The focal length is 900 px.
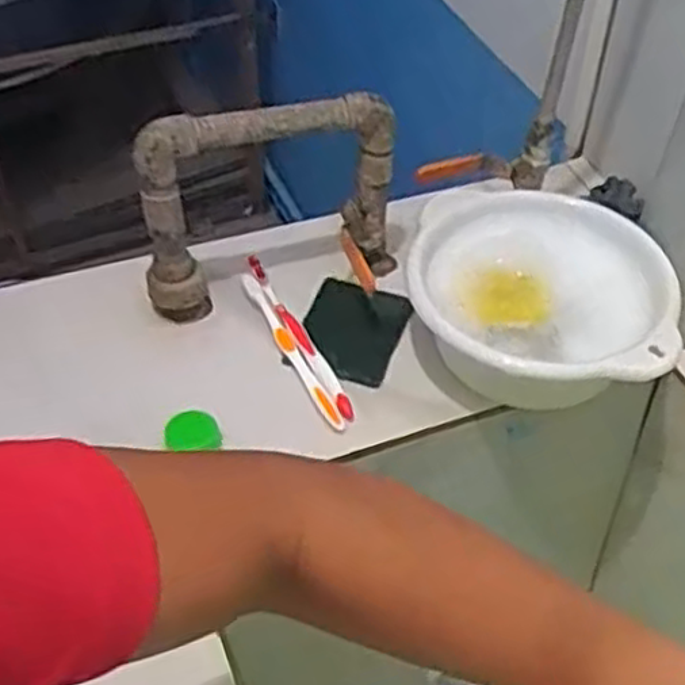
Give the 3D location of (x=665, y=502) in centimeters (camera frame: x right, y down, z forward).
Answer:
(28.7, 14.2, 76.9)

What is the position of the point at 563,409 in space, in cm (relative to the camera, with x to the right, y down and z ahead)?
(17.9, 5.4, 71.0)

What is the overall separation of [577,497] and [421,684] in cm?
29.3

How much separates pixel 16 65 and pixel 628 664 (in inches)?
67.48

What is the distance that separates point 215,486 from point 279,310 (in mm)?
424

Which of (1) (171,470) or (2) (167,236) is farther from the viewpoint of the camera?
(2) (167,236)

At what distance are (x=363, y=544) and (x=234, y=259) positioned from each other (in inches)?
18.91

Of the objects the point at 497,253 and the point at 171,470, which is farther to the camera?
the point at 497,253

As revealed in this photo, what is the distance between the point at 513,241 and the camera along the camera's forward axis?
0.726 m

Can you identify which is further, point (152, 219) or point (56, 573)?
point (152, 219)

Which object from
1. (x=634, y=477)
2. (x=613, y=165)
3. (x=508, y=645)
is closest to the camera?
(x=508, y=645)

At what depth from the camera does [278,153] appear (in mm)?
2074

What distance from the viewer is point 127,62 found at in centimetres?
189.2

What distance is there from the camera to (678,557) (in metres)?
0.774

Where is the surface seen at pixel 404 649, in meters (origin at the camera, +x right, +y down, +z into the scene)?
(0.026, 0.131, 0.375)

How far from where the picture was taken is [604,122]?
879 millimetres

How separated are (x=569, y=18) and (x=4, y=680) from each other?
24.70 inches

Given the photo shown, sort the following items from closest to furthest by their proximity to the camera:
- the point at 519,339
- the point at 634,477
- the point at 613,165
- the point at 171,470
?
1. the point at 171,470
2. the point at 519,339
3. the point at 634,477
4. the point at 613,165

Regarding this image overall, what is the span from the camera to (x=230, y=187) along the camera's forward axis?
7.016ft

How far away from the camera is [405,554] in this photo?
13.72 inches

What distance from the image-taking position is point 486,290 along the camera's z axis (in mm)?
702

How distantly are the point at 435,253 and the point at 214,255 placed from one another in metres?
0.215

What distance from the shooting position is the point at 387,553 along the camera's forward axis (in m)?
0.346
